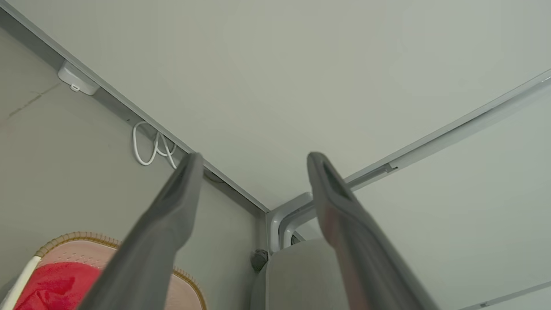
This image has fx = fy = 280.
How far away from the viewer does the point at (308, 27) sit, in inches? 24 inches.
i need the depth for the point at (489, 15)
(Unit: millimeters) 594 millimeters.
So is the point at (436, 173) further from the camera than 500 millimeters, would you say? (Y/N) Y.
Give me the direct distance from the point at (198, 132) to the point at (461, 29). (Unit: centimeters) 68 centimeters.
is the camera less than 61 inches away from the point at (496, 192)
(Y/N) Y.
